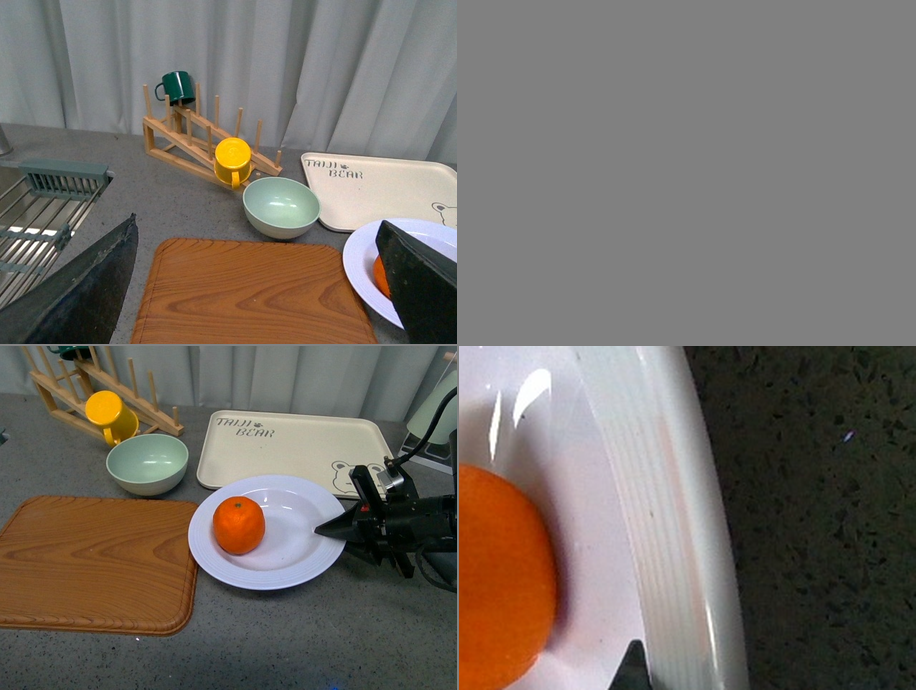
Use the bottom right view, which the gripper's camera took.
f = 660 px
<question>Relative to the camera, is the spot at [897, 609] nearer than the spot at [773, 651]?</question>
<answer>Yes.</answer>
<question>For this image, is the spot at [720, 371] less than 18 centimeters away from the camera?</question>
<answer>Yes.</answer>
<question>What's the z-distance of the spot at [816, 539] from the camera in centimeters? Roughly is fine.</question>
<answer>14 centimeters.</answer>
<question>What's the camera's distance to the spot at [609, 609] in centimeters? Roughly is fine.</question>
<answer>16 centimeters.</answer>
